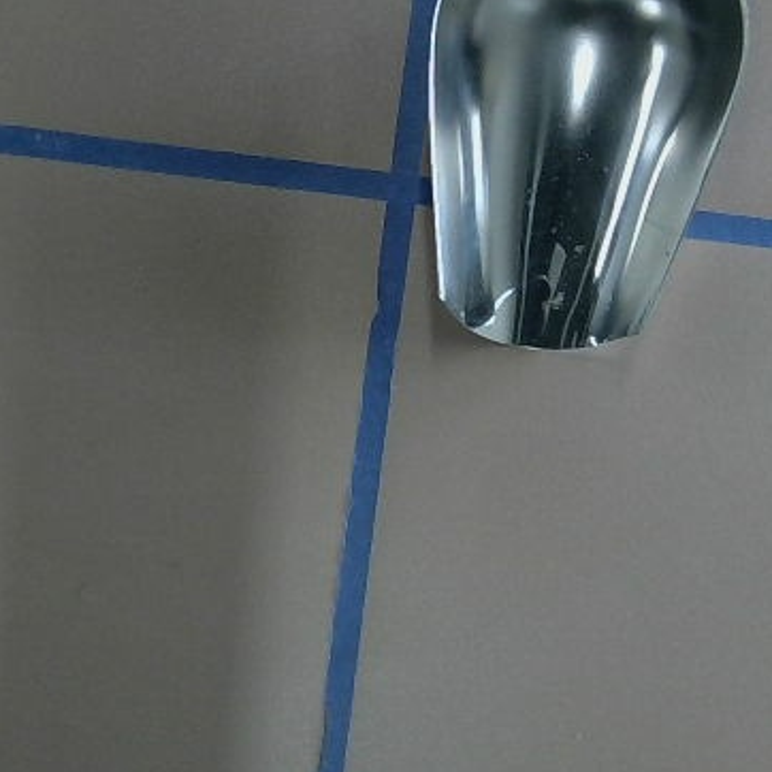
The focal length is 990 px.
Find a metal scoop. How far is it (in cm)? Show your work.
Position in the image: (583, 141)
Opposite edges: (429, 69), (741, 69)
Span in the image = 741 - 429 = 312 px
True span ~ 9.6 cm
Distance from the camera = focal length * true span / span in the image = 990 * 9.6 / 312 = 30.5 cm
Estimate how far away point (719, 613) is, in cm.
34.3
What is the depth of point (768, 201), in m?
0.344
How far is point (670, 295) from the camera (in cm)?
34.3
